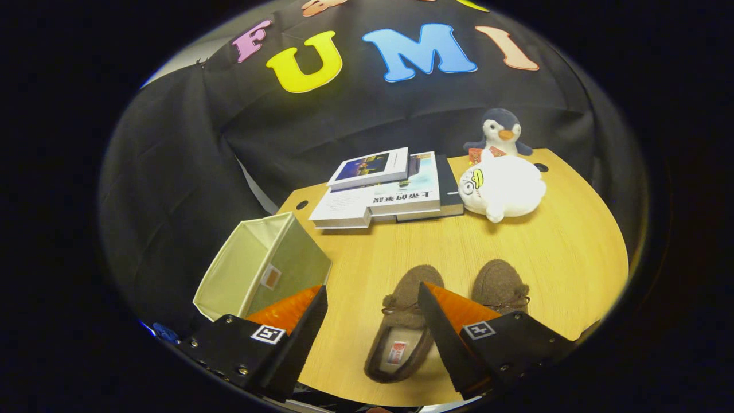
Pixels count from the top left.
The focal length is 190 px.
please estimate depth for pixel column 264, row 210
104.3 cm
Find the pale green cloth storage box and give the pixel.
column 261, row 270
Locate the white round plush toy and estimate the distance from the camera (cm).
column 504, row 186, 29.5 cm
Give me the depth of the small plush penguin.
32.6 cm
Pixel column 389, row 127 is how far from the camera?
64.8 cm
